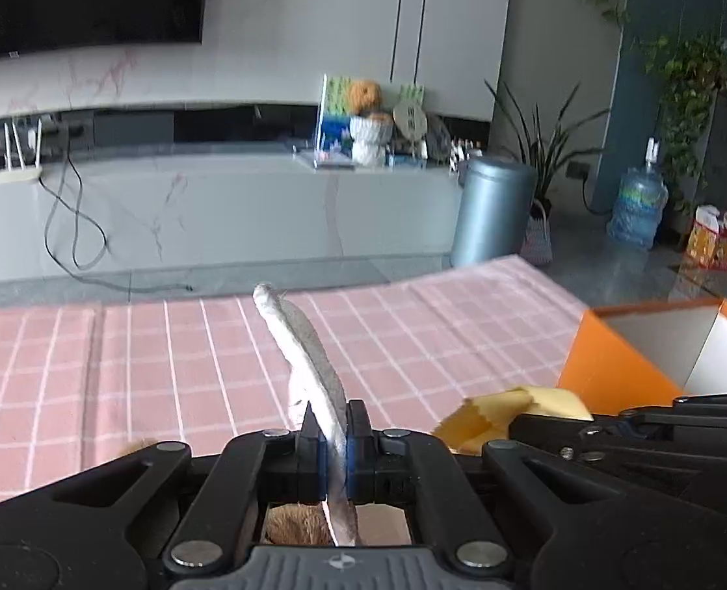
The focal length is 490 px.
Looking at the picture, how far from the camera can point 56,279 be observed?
127.3cm

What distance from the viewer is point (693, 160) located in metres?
2.123

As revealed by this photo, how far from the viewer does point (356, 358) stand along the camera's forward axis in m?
0.433

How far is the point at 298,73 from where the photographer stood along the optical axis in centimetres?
152.0

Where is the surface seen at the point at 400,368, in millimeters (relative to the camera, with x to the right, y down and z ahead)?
(33, 65, 425)

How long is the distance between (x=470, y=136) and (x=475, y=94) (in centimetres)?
17.8

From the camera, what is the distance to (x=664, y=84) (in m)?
2.085

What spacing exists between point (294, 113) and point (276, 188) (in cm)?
35.2

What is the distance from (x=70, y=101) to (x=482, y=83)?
1529 mm

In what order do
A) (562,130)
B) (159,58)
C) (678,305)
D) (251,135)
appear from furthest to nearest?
(562,130) → (251,135) → (159,58) → (678,305)

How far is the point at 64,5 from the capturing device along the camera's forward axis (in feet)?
3.402

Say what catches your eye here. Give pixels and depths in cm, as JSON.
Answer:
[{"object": "pink checked cloth", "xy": [14, 383], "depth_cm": 32.3}]

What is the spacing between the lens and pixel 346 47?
1.533 metres

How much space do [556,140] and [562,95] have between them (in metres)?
0.359

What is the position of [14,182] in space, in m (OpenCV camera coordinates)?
(-0.997, -0.328, 1.102)

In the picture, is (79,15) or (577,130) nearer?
(79,15)

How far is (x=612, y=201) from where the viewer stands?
2.356 meters

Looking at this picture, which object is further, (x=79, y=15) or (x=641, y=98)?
(x=641, y=98)
